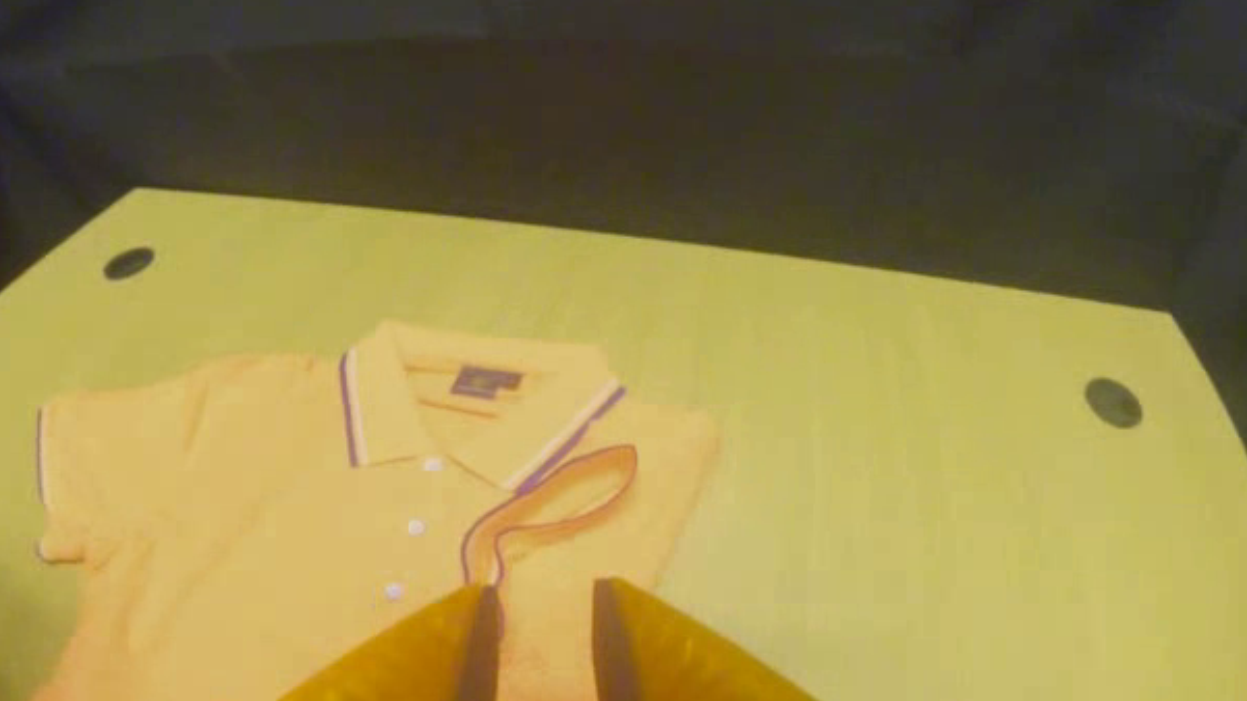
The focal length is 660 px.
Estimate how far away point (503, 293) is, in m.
0.508
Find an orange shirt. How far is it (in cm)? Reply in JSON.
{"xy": [287, 492], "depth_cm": 33.7}
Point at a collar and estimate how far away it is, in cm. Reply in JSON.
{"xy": [509, 451], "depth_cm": 36.7}
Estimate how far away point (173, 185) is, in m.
0.719
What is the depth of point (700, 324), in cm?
47.0
